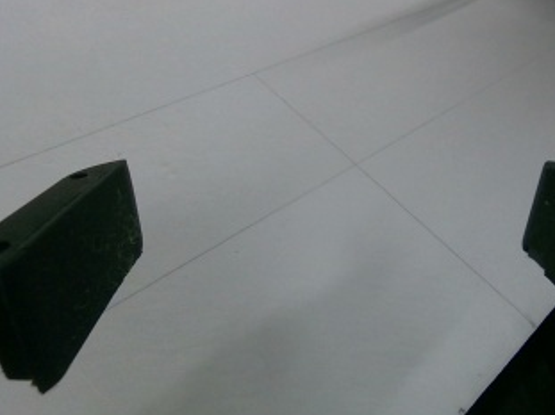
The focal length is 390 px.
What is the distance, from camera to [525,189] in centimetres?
19.3

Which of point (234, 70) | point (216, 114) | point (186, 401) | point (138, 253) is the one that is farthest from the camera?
point (234, 70)

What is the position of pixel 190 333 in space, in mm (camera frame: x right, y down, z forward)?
(-32, 46, 144)

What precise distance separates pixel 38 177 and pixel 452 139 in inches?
8.33

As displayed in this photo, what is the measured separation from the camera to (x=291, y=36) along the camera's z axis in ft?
0.881

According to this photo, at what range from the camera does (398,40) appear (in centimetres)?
27.2

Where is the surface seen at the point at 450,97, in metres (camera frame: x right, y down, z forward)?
(0.109, -0.070, 0.236)

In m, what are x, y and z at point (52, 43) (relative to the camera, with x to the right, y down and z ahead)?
(-0.138, -0.101, 0.248)

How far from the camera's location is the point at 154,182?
0.186 metres

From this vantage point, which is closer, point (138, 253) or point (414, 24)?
point (138, 253)

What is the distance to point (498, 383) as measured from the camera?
0.445ft

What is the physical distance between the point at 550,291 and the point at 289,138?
0.467 feet

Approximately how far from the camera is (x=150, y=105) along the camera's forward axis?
218mm

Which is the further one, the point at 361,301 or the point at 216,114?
the point at 216,114

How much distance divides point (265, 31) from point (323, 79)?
6.5cm

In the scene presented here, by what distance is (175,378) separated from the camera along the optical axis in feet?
0.443

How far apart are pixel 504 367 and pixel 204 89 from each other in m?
0.203

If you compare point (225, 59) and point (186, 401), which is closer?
point (186, 401)

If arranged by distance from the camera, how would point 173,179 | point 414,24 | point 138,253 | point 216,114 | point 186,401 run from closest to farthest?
point 138,253 < point 186,401 < point 173,179 < point 216,114 < point 414,24

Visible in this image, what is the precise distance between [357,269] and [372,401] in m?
0.051

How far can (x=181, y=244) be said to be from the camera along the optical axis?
0.167 meters

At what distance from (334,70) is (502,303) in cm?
16.8

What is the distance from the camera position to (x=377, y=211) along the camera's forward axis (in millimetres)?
181
